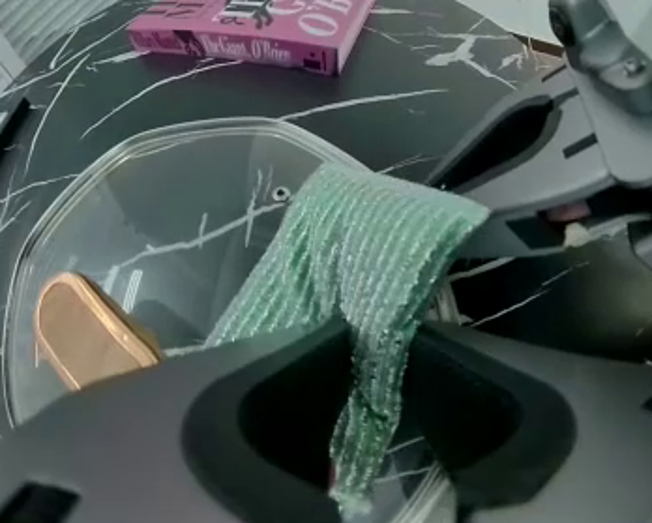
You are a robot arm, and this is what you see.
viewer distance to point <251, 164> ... 18.8 centimeters
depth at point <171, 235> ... 17.9 centimeters
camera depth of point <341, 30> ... 18.2 centimeters
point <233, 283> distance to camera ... 17.0 centimeters
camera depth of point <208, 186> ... 18.6 centimeters
